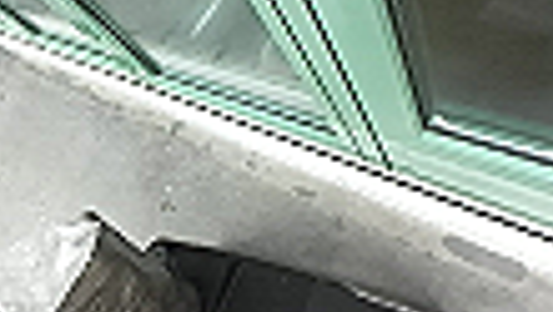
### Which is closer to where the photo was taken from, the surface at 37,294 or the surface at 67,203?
The surface at 37,294

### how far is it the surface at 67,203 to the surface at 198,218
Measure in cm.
54.2 cm

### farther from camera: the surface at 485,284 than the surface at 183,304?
Yes

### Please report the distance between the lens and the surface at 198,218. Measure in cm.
128.8 cm

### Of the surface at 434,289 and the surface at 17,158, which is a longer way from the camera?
The surface at 17,158

